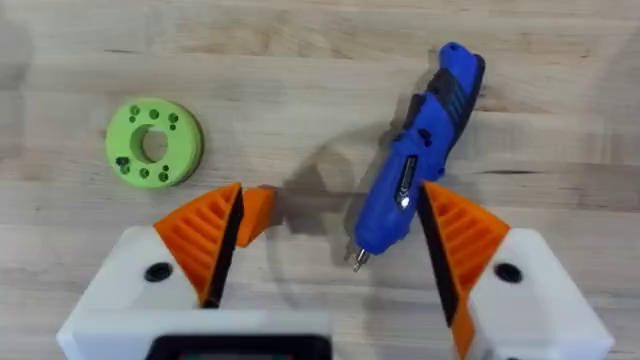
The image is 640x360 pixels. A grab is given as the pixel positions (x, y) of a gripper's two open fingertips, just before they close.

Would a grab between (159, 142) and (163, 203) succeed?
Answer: Yes

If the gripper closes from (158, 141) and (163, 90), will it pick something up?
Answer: Yes

